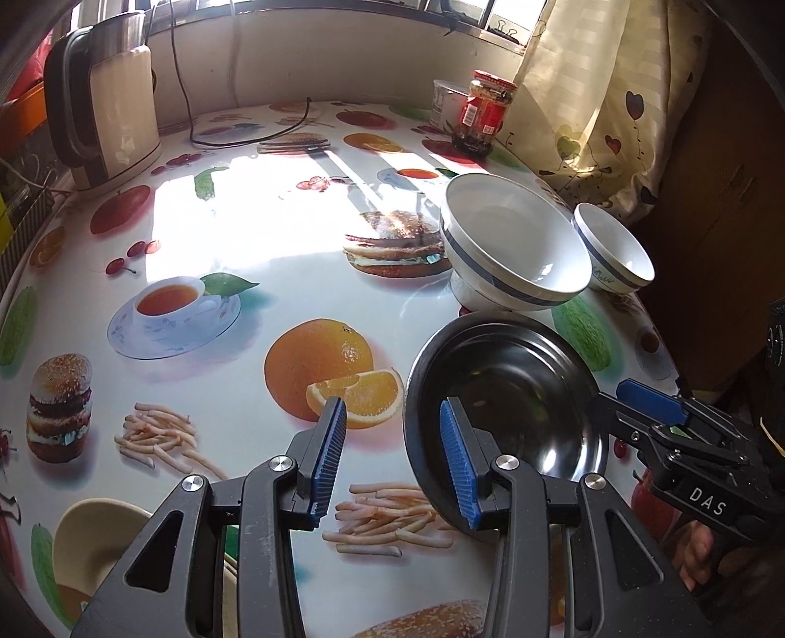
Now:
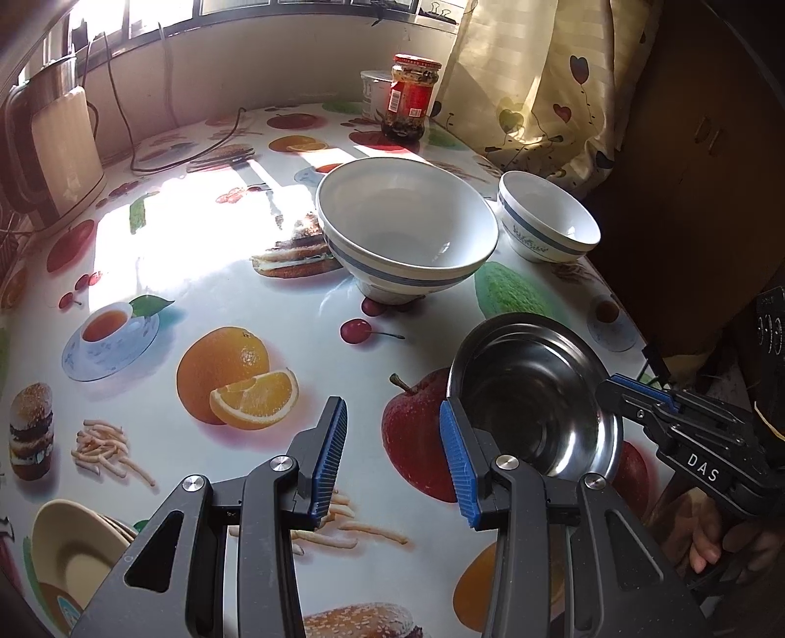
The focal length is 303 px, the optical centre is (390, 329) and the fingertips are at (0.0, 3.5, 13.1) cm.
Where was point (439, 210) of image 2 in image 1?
[534, 233]
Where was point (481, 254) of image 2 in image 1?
[582, 281]
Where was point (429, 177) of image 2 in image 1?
[528, 201]
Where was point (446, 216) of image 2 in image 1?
[542, 239]
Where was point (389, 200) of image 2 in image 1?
[491, 217]
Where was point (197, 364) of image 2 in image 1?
[290, 355]
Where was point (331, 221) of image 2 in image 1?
[462, 226]
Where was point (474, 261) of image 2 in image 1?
[579, 288]
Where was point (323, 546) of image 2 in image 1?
[422, 547]
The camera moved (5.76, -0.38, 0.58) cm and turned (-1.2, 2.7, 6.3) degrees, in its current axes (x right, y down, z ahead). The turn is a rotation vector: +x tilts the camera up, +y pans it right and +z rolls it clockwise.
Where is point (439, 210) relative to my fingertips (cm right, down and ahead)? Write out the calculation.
Same point in image 1: (534, 233)
Lens distortion: too large to triangulate
Depth ≈ 20.4 cm
Right of the camera ≈ 3.5 cm
Down from the camera ≈ -8.6 cm
From the fingertips = (right, down, depth) − fingertips = (3.5, -8.6, 20.4) − (0.0, 3.5, 13.1) = (3.5, -12.1, 7.3) cm
Between the fingers? no
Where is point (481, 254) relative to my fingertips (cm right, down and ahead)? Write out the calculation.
Same point in image 1: (582, 281)
Lens distortion: too large to triangulate
Depth ≈ 16.1 cm
Right of the camera ≈ 5.1 cm
Down from the camera ≈ -4.2 cm
From the fingertips = (right, down, depth) − fingertips = (5.1, -4.2, 16.1) − (0.0, 3.5, 13.1) = (5.1, -7.7, 3.0) cm
Between the fingers? no
